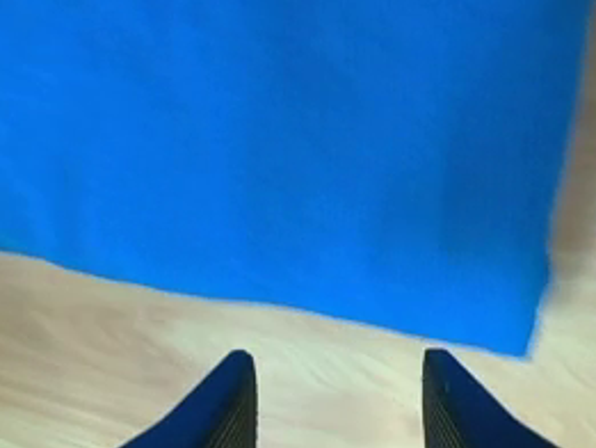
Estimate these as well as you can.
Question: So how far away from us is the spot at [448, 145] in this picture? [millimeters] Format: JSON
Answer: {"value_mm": 157}

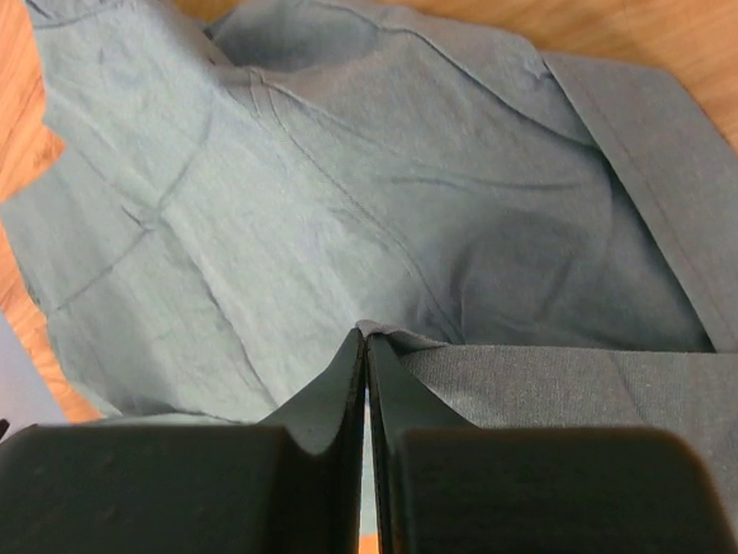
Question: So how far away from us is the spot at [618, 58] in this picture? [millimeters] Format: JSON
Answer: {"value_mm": 166}

